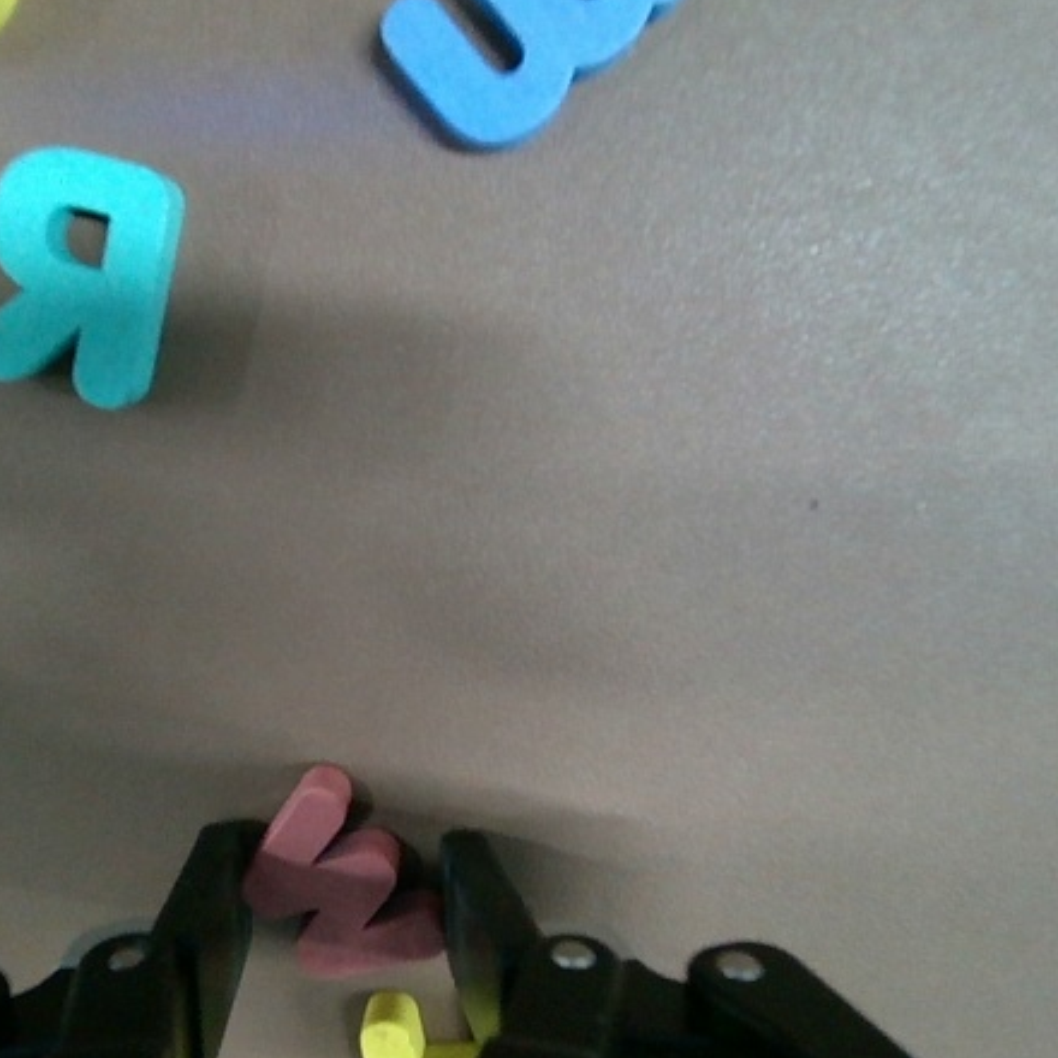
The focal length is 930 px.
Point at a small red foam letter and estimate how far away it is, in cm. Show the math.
Location: (337, 886)
Endpoints: (277, 815), (399, 963)
Apparent size = √((399 - 277)² + (963 - 815)²) = 192 px
Real size ≈ 3.0 cm
Depth = focal length · real size / apparent size = 930 · 3.0 / 192 = 14.5 cm
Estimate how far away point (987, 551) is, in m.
0.136
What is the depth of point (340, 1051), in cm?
16.2
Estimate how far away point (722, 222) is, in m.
0.130
